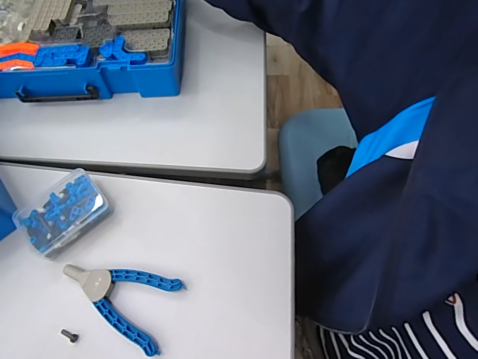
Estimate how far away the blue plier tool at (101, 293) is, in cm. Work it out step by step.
Edges: (65, 266), (159, 354)
True span across the line of sight ≈ 13.8 cm
Span in the image = √((159 - 65)² + (354 - 266)²) = 129 px
Focal length ≈ 320 px
Depth = focal length × true span / span in the image = 320 × 13.8 / 129 = 34.2 cm
